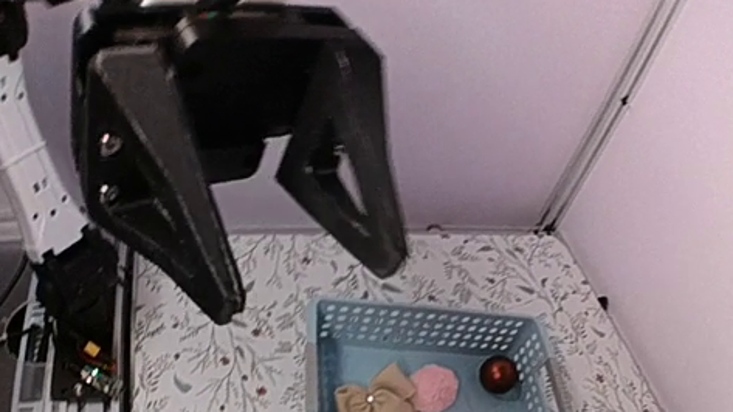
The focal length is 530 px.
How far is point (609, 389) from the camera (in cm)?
70.8
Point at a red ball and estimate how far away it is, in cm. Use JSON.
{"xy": [499, 374], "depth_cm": 63.0}
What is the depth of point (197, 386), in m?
0.558
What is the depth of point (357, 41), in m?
0.170
